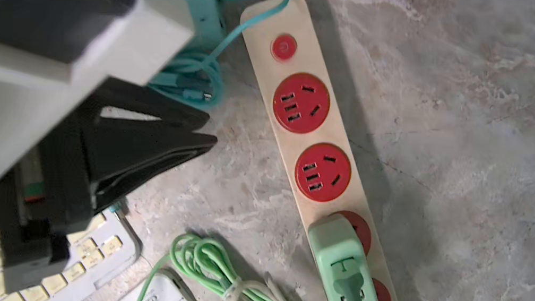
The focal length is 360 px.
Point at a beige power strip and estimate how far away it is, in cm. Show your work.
Position in the image: (284, 46)
Opposite edges: (294, 194), (358, 174)
Apparent size = √((358 − 294)² + (194 − 174)²) = 67 px
Real size ≈ 4.5 cm
Depth = focal length × real size / apparent size = 360 × 4.5 / 67 = 24.2 cm
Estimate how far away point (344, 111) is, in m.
0.268
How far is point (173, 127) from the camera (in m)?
0.183
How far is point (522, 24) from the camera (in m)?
0.267
